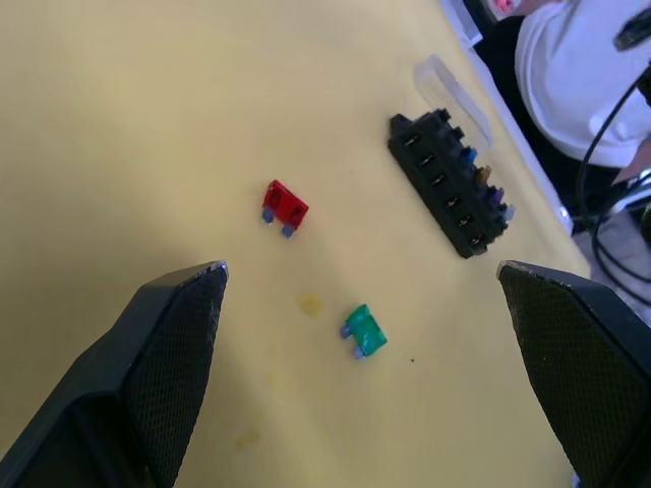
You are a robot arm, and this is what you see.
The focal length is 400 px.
Query: How far away from the viewer does the green fuse near (364, 328) sit?
A. 1.7 inches
B. 0.9 inches
C. 5.9 inches
D. 3.2 inches
Result: C.
Query: Is the red fuse near (286, 206) less than 4.2 inches away from where the picture was taken?
A. No
B. Yes
Result: A.
Query: distance camera pixel (414, 205)
A. 14.4 inches
B. 9.3 inches
Result: B.
Query: Could you estimate how far pixel (364, 133) is from the camera?
A. 9.2 inches
B. 76.2 inches
C. 37.7 inches
D. 18.7 inches
Result: A.
Query: what depth is pixel (294, 410) at
A. 8.5 inches
B. 27.6 inches
C. 4.7 inches
D. 15.3 inches
Result: C.
Query: Find the distance between pixel (264, 383) and the camera.
A. 1.6 inches
B. 2.8 inches
C. 1.0 inches
D. 4.6 inches
Result: D.
